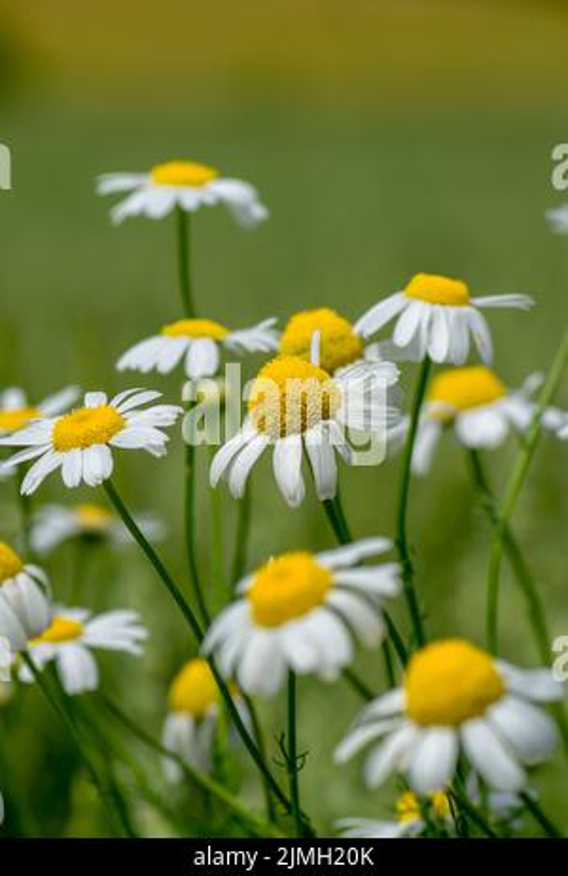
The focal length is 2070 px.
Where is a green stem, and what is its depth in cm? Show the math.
Pixel: (195, 632)
Endpoints: (108, 481), (286, 810)
Size in pixels = √((286 - 108)² + (810 - 481)²) = 374 px
Physical size ≈ 4.1 cm
Depth = focal length × physical size / size in pixels = 2070 × 4.1 / 374 = 22.7 cm
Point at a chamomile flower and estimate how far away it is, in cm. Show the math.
Pixel: (457, 721)
Endpoints: (337, 748), (561, 695)
Size in pixels = √((561 - 337)² + (748 - 695)²) = 230 px
Physical size ≈ 2.2 cm
Depth = focal length × physical size / size in pixels = 2070 × 2.2 / 230 = 19.8 cm
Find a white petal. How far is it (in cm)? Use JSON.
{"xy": [288, 470], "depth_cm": 22.1}
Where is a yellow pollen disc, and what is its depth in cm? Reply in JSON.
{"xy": [451, 683], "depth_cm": 19.6}
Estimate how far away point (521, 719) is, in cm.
19.2
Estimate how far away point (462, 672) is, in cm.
19.7
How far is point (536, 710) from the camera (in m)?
0.19
